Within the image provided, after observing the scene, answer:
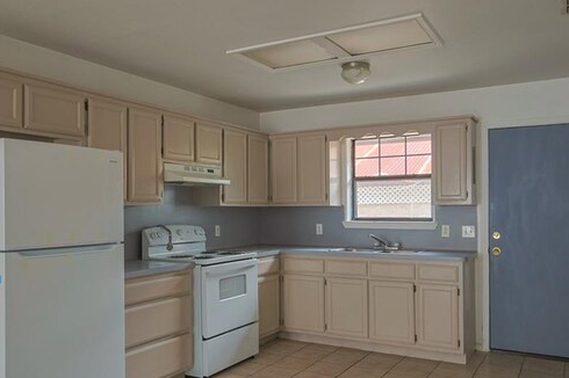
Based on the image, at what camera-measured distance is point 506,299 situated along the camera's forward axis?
4.56m

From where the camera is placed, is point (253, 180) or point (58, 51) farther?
point (253, 180)

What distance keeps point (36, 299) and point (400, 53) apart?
278 cm

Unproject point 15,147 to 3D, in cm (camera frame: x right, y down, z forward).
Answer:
(-130, -20, 245)

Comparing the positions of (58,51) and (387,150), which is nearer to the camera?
(58,51)

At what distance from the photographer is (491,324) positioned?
15.1 ft

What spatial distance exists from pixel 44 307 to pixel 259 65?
2.24 meters

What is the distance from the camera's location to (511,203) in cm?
456

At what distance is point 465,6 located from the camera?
283 cm

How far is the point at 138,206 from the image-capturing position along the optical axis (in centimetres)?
415

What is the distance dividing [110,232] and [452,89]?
11.1 ft

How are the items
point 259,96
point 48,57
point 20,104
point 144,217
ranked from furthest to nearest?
point 259,96
point 144,217
point 48,57
point 20,104

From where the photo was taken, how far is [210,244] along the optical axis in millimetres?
5013

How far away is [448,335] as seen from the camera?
13.9 feet

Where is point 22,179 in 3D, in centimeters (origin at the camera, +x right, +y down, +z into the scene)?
(-128, -5, 247)

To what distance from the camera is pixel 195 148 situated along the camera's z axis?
14.3ft

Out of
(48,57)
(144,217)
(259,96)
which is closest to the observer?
(48,57)

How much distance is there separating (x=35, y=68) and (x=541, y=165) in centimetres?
404

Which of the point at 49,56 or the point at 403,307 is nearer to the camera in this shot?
the point at 49,56

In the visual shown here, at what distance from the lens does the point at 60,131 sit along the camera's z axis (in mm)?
3163

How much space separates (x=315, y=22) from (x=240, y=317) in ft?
7.89

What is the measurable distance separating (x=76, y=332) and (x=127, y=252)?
1344mm

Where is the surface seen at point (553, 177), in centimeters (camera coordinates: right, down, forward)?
(226, -9, 441)
